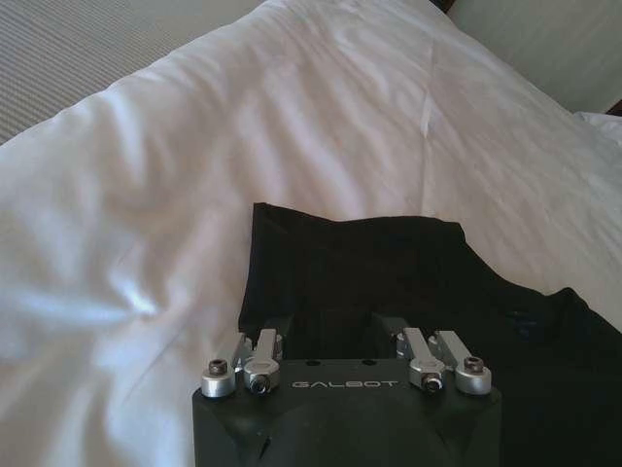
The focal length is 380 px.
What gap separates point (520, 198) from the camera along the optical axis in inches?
20.58

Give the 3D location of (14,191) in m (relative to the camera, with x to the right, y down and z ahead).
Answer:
(-0.157, -0.025, 0.198)

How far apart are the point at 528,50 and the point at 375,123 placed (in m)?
3.079

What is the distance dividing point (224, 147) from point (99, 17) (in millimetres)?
528

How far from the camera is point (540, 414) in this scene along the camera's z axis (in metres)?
0.277

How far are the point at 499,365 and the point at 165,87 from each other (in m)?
0.350

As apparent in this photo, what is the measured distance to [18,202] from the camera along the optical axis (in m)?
0.195

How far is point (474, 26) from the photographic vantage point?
279.7 centimetres

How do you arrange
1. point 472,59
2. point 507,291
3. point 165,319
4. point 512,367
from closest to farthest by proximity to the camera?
point 165,319 < point 512,367 < point 507,291 < point 472,59

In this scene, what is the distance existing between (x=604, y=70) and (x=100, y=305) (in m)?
3.664

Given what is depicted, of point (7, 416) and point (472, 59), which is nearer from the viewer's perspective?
point (7, 416)

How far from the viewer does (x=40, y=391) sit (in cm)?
15.5

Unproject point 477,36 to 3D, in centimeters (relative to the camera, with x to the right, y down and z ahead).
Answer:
(121.3, -149.4, 281.6)

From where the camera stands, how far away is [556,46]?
108.93 inches

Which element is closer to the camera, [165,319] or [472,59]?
[165,319]

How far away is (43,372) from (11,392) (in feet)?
0.039

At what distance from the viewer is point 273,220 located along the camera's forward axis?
0.896ft

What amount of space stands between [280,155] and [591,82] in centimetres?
347.2

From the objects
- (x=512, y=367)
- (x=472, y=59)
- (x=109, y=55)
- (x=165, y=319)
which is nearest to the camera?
(x=165, y=319)

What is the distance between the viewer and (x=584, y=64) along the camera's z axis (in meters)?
2.801

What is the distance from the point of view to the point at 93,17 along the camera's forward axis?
2.067ft

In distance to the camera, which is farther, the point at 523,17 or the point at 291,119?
the point at 523,17

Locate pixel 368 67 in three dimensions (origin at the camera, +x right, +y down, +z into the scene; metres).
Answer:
(0.085, -0.263, 0.589)
